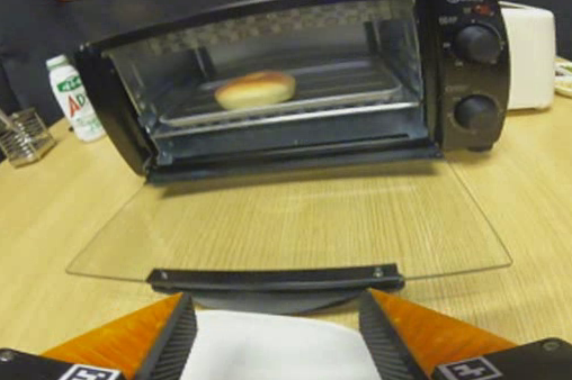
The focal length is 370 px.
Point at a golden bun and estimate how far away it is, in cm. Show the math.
Pixel: (256, 90)
Opposite edges: (214, 96), (295, 84)
Size in pixels = sqrt((295 - 214)^2 + (96 - 84)^2) = 82 px
True size: about 7.9 cm
Depth = focal length * true size / size in pixels = 370 * 7.9 / 82 = 35.6 cm
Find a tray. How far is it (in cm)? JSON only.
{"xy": [330, 90], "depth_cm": 35.2}
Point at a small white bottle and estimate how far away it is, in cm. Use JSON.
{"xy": [76, 98], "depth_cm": 57.9}
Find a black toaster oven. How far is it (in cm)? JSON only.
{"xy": [467, 72], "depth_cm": 25.5}
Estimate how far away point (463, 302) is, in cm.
18.2
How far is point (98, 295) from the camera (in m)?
0.26
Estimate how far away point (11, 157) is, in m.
0.59
